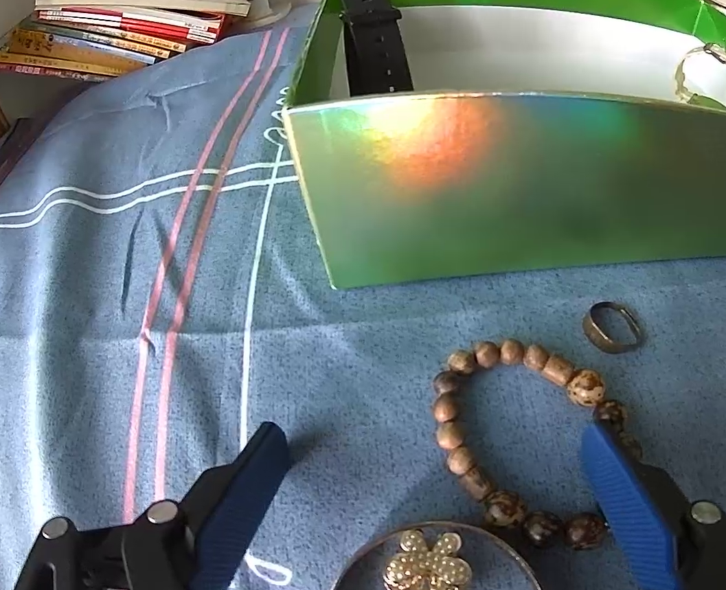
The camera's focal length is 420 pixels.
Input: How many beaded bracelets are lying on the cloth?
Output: There is one beaded bracelet on the cloth.
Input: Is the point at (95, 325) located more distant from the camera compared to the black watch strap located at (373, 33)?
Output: Yes
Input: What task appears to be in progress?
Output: Sorting jewellery and accessories into a container
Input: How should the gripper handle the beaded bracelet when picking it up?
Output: It should grip the beads gently and lift slowly so that the string is not strained.
